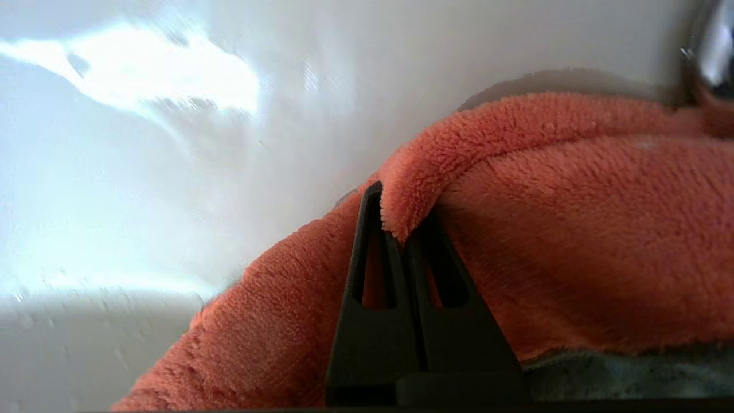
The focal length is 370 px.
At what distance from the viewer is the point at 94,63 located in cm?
15.6

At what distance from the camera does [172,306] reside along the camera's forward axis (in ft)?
0.593

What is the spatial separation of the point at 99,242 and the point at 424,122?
16.8 cm

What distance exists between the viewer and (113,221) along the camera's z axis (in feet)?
0.578

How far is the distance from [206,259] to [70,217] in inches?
3.01

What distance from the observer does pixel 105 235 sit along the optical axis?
0.179 meters

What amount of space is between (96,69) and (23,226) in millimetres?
94

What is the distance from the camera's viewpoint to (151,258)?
0.580ft

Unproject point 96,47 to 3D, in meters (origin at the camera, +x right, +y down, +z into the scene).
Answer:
(-0.114, -0.067, 0.153)

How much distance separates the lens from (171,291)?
0.179 metres

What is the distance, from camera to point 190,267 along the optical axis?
171 millimetres

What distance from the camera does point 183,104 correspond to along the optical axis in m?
0.151

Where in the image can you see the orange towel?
[573, 230]

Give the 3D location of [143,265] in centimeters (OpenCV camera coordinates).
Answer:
(-11.1, 2.8, 18.0)

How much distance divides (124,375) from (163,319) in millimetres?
38
